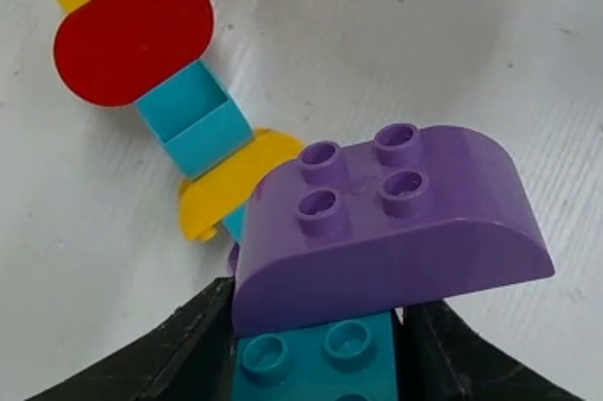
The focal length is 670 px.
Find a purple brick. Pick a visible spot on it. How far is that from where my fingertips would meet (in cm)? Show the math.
Where the fingertips would meet: pixel (320, 294), depth ≈ 14.9 cm
Purple brick: pixel (412, 217), depth ≈ 11.9 cm
Ahead = object depth − fingertip depth = 11.9 − 14.9 = -3.0 cm
Right of the fingertips ≈ 1.8 cm
Down from the fingertips ≈ -1.7 cm
Total distance = √(ahead² + right² + down²) = √((-3.0)² + 1.8² + (-1.7)²) = 3.9 cm
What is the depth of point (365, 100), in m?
0.318
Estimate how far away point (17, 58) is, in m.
0.295
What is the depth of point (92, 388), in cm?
8.6
